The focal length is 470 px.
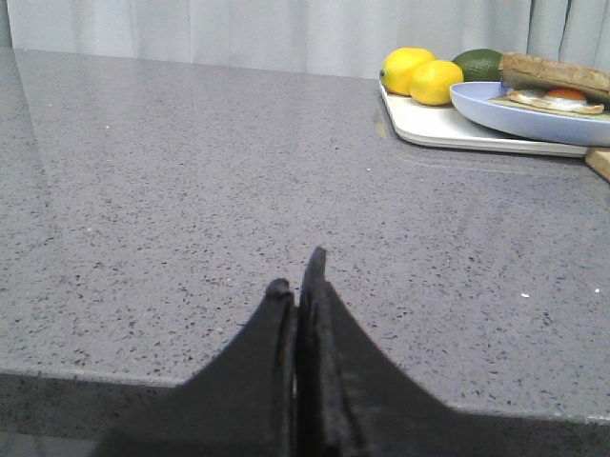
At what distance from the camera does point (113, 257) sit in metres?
0.261

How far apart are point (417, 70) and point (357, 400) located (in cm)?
58.6

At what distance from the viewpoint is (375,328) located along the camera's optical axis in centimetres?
22.2

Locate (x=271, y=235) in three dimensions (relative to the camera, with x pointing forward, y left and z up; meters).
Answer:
(0.293, 0.022, -0.018)

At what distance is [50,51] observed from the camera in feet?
2.532

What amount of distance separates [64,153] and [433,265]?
1.015 feet

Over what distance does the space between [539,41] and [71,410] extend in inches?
30.42

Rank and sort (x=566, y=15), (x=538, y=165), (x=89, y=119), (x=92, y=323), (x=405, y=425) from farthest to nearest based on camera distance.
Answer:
1. (x=566, y=15)
2. (x=89, y=119)
3. (x=538, y=165)
4. (x=92, y=323)
5. (x=405, y=425)

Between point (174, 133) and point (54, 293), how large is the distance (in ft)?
0.823

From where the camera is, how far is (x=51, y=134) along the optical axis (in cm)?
42.9

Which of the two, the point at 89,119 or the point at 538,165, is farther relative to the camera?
the point at 89,119

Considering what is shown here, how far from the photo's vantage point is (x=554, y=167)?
0.441 metres

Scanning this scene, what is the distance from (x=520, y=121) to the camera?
45.0 cm

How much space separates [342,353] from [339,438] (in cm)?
2.0

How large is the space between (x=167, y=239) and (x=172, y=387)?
11.5 cm

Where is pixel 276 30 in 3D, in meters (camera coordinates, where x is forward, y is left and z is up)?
(0.740, 0.046, 0.278)

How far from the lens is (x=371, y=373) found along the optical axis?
7.4cm

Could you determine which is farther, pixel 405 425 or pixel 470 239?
pixel 470 239

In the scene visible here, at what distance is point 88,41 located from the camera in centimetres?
76.2

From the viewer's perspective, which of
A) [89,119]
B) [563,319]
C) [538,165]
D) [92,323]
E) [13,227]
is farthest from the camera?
[89,119]

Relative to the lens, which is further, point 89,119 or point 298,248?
point 89,119

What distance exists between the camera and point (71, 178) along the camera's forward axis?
0.349 m

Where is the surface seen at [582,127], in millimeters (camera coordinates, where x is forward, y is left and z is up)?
(428, -252, 73)
